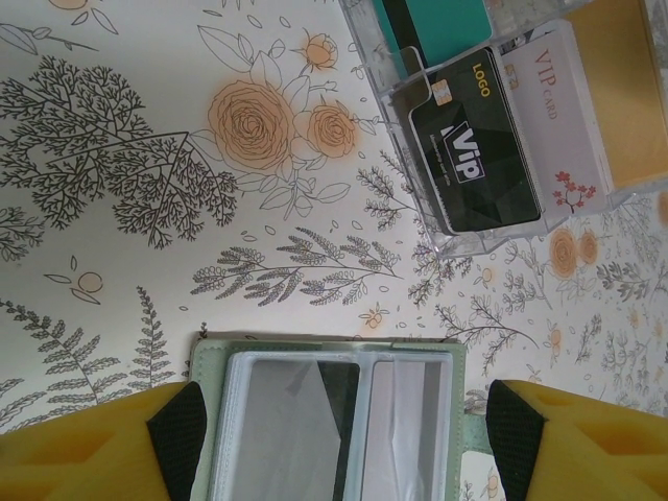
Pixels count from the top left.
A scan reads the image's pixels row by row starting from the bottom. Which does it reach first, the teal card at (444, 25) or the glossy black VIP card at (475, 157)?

the glossy black VIP card

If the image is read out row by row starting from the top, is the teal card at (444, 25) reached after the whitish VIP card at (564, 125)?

no

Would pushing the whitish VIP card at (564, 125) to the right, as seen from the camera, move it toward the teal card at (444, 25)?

no

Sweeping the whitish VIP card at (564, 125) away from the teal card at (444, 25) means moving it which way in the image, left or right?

right

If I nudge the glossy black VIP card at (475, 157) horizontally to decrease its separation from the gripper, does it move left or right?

left

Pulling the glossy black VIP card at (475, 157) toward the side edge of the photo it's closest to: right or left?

right

